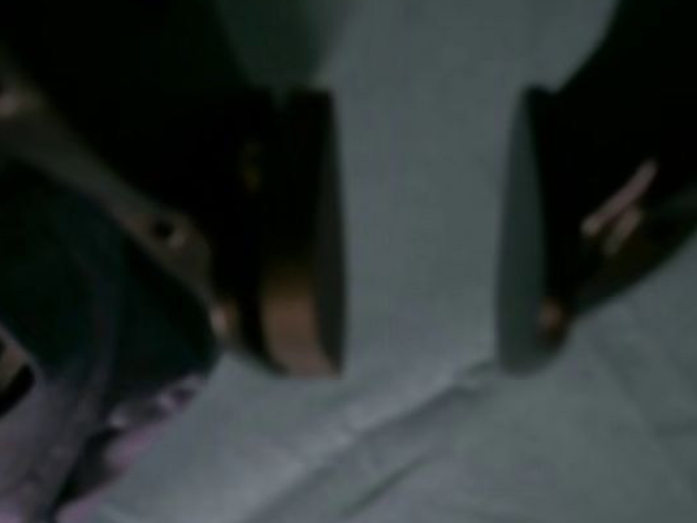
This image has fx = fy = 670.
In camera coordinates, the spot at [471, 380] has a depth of 18.5cm.
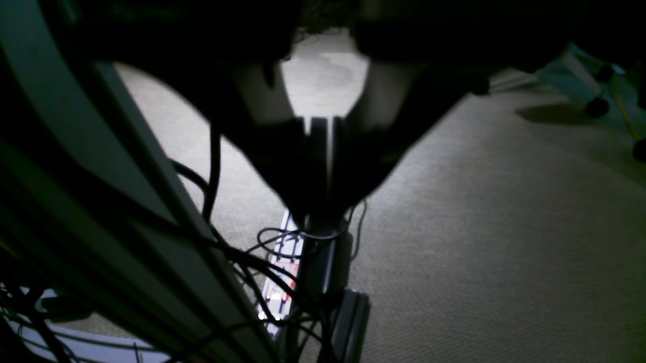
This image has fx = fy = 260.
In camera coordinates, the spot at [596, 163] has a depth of 84.2cm.
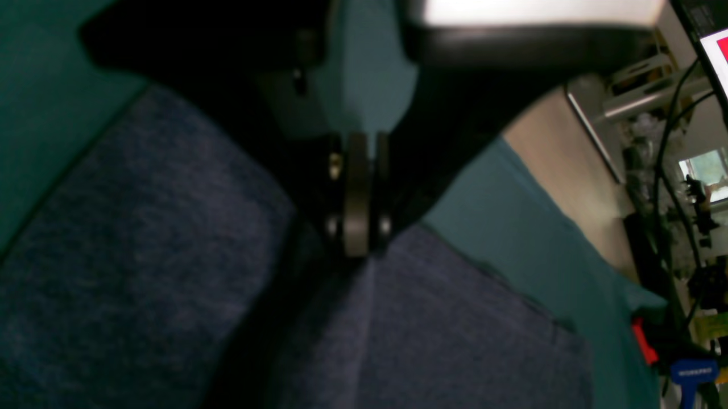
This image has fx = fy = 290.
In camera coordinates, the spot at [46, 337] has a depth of 7.9cm.
